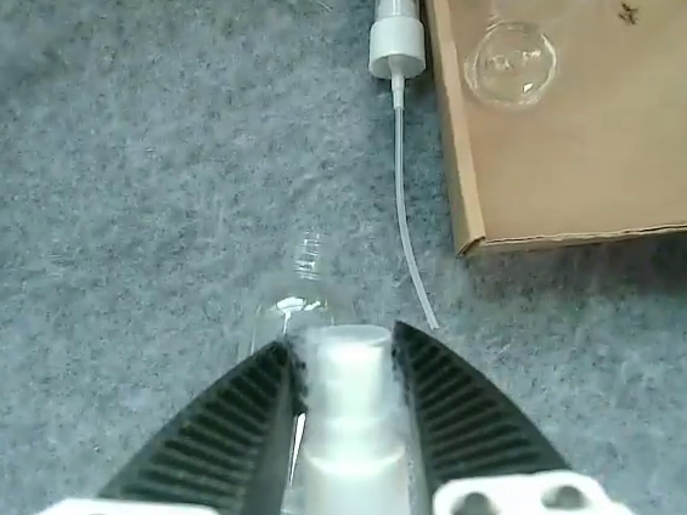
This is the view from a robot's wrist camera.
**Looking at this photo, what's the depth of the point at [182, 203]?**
23.2 cm

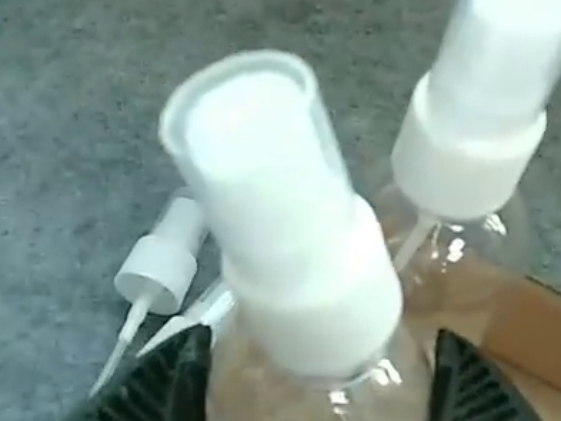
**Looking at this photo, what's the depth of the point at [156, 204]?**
23.8 cm

